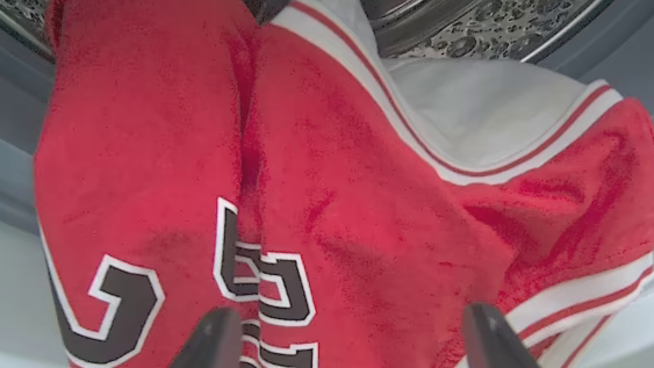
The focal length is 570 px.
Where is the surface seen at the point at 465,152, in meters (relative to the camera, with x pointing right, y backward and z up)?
(0.046, -0.191, 0.010)

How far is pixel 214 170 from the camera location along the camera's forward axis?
0.536 ft

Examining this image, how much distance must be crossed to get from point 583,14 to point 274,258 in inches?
5.89

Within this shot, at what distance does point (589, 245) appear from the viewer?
177 mm

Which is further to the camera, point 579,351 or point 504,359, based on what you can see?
point 579,351

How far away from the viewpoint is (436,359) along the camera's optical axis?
199 millimetres

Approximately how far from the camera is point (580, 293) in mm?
182

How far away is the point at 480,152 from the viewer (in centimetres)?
19.1

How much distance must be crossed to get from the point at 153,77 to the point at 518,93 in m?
0.12

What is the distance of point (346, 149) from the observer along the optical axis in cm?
17.2

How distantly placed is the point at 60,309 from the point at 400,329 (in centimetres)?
10.2

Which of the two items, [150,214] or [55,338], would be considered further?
[55,338]

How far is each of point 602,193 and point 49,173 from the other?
0.521 feet

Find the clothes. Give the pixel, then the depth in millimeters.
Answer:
[342, 244], 171 millimeters

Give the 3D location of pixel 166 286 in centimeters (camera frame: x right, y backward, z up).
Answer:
(-4.6, -16.4, -3.0)

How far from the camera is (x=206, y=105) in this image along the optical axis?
168 millimetres

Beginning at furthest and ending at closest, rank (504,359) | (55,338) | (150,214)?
(55,338) > (150,214) > (504,359)

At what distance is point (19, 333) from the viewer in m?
0.20
